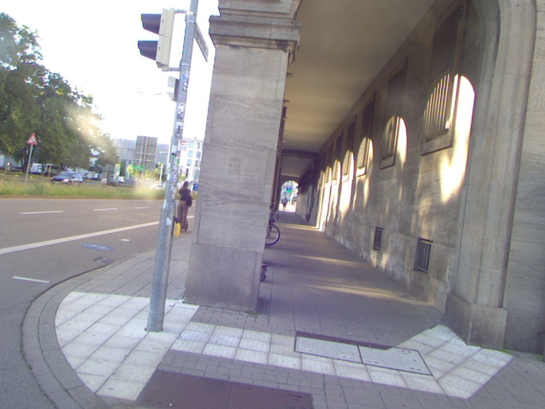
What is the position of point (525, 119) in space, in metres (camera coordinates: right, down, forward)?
(2.80, -0.93, 5.90)

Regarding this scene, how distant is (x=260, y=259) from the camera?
5901 mm

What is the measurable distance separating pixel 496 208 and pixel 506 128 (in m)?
0.87

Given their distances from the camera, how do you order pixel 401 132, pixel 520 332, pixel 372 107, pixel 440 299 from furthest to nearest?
pixel 372 107 → pixel 401 132 → pixel 440 299 → pixel 520 332

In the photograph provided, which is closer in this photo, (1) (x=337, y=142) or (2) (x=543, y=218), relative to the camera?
(2) (x=543, y=218)

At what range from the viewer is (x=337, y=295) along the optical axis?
25.1 feet

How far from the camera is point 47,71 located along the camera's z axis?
6959 cm

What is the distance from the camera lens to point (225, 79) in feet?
19.3

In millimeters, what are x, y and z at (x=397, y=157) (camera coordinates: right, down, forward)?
(2718, -1013, 11218)

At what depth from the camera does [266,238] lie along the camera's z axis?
592 cm

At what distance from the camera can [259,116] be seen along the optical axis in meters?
5.91

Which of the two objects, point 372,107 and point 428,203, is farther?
point 372,107

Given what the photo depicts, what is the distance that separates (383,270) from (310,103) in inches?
401

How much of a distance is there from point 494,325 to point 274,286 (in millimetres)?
3162

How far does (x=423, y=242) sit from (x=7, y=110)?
55895mm

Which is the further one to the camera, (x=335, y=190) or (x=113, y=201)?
(x=113, y=201)

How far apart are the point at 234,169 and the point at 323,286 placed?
3.26 metres

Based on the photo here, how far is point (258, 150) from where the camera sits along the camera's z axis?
19.4 feet

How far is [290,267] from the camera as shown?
10.2 meters

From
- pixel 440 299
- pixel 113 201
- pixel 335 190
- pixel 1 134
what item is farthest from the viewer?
pixel 1 134

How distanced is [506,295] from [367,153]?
10.5 metres

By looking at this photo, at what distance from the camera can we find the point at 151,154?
42123mm

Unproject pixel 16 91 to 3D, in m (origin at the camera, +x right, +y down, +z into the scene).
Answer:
(-29.99, -12.76, 53.20)
